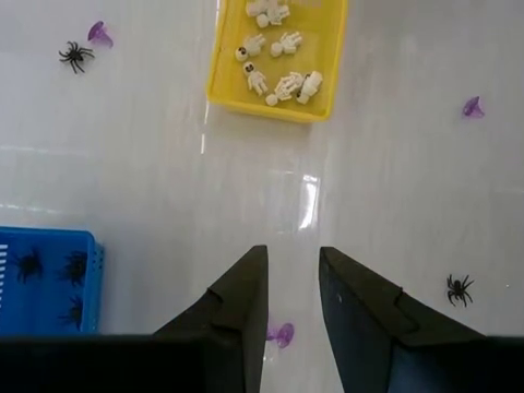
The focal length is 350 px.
forward distance from the fingertips along the approach axis to the purple trinket located at (x=282, y=334): 0.186 meters
gripper-frame vertical shift to the purple trinket located at (x=282, y=334): down by 0.189 meters
